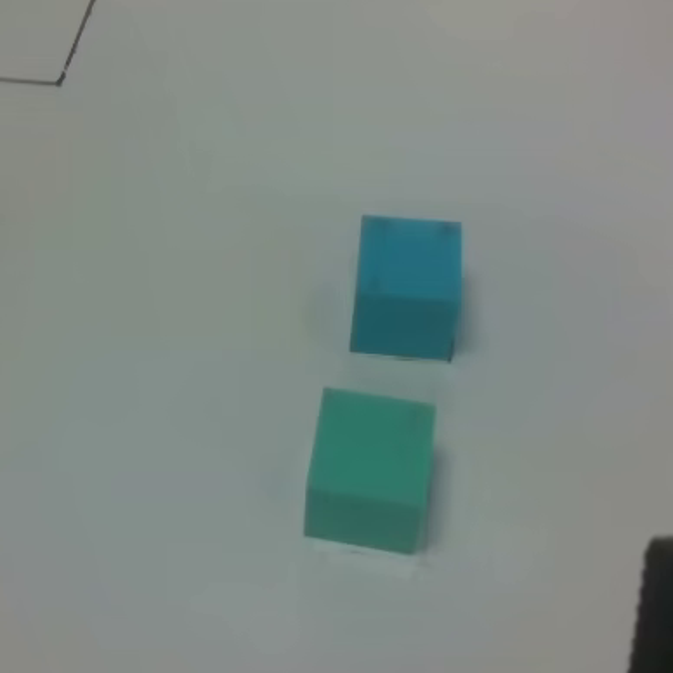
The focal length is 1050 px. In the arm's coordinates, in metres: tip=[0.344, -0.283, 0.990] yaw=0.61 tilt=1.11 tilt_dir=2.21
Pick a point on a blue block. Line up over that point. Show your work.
Blue block: at (408, 267)
Spot straight below the gripper: below the picture
Gap right in the picture ≈ 0.066 m
Gap up in the picture ≈ 0.229 m
Picture right, in the arm's axes = (cos(yaw), sin(yaw)) = (cos(0.61), sin(0.61)) = (0.820, 0.573)
Picture up, in the arm's axes = (-sin(yaw), cos(yaw)) = (-0.573, 0.820)
Move = gap right × picture right + gap up × picture up = 0.066 × (0.820, 0.573) + 0.229 × (-0.573, 0.820) = (-0.077, 0.226) m
Target = tip + move = (0.344, -0.283) + (-0.077, 0.226) = (0.267, -0.057) m
Length of the move = √((-0.077)² + 0.226²) = 0.239 m
Lined up before moving (within 0.02 m)? 0.239 ≥ 0.02, so no
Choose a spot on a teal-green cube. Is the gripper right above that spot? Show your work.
Teal-green cube: at (373, 441)
Spot straight below the gripper: below the picture
Gap right in the picture ≈ 0.045 m
Gap up in the picture ≈ 0.154 m
Picture right, in the arm's axes = (cos(yaw), sin(yaw)) = (cos(0.61), sin(0.61)) = (0.820, 0.573)
Picture up, in the arm's axes = (-sin(yaw), cos(yaw)) = (-0.573, 0.820)
Move = gap right × picture right + gap up × picture up = 0.045 × (0.820, 0.573) + 0.154 × (-0.573, 0.820) = (-0.051, 0.152) m
Target = tip + move = (0.344, -0.283) + (-0.051, 0.152) = (0.293, -0.131) m
Length of the move = √((-0.051)² + 0.152²) = 0.160 m
Lined up (within 0.02 m)? 0.160 ≥ 0.02, so no
